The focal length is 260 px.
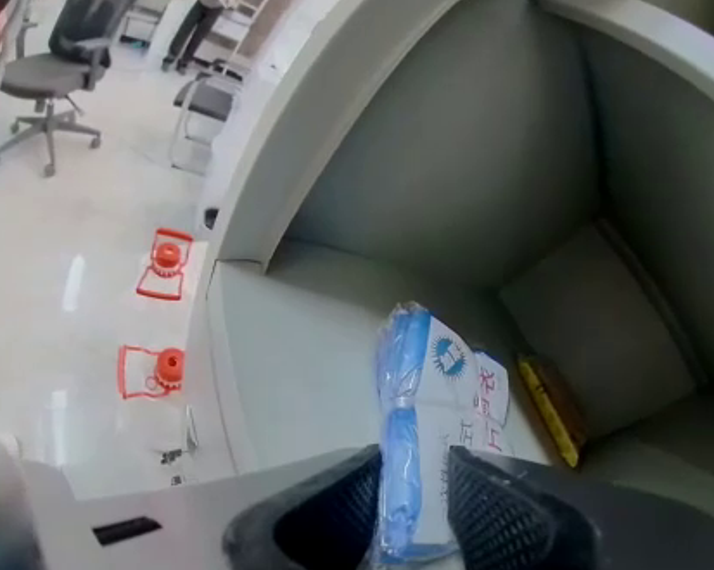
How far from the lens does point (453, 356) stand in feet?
0.400

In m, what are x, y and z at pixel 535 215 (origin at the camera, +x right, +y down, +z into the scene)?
(0.183, -0.080, 0.232)

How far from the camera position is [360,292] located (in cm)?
17.5

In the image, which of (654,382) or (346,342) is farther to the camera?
(654,382)

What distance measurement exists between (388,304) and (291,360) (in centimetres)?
8.9

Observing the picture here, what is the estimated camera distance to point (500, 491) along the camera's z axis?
0.053 metres

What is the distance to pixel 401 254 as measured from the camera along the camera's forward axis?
0.225 m

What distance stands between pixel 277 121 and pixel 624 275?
415mm

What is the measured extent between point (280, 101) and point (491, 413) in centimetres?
17.2

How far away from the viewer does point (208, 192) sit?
123.5 centimetres

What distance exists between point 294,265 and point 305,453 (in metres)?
0.101

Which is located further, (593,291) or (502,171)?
(593,291)

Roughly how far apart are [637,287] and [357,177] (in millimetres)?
378

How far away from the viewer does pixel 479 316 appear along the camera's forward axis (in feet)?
0.913

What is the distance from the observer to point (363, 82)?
3.10 inches

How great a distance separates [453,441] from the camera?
98 mm

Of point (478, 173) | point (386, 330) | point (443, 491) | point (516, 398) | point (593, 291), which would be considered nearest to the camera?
point (443, 491)

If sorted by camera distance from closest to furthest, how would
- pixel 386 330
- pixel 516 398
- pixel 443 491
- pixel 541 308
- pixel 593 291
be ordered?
pixel 443 491
pixel 386 330
pixel 516 398
pixel 593 291
pixel 541 308

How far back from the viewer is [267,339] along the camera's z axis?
115mm

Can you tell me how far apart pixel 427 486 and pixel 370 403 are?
1.90 inches

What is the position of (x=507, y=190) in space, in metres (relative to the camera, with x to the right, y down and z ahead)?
(0.124, -0.084, 0.194)

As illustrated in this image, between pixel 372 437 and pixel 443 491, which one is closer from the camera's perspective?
pixel 443 491

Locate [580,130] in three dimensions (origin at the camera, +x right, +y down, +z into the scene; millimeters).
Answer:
(171, -135, 150)
